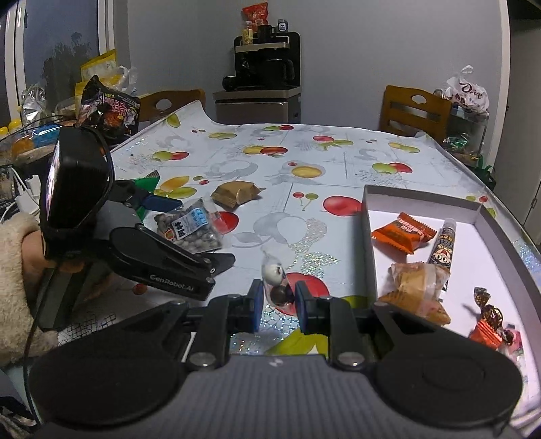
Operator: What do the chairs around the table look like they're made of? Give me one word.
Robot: Wood
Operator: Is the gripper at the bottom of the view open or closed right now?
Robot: The gripper is open.
Operator: Camera-to-tube snack at pixel x=443, y=250 range? Answer in cm.
Robot: 23.4
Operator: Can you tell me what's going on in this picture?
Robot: A black robot gripper reaches over a table with a fruit-print cloth, where a few packaged snacks lie near a white divided box holding more items, with another black device on the left and chairs and windows in the background.
Operator: Can you estimate how far the spot at pixel x=262, y=74 is from pixel x=214, y=83? Answer in cm.
Robot: 43.0
Operator: The spot at pixel x=262, y=74 or the fruit-print tablecloth at pixel x=304, y=152, which one's closer?
Robot: fruit-print tablecloth
Operator: What's the length of the vector from the wrapped pastry at pixel x=416, y=287 to the grey box at pixel x=369, y=236? Answer in cm.
Robot: 8.3
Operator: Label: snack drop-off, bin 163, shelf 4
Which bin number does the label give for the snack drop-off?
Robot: The label gives bin 163.
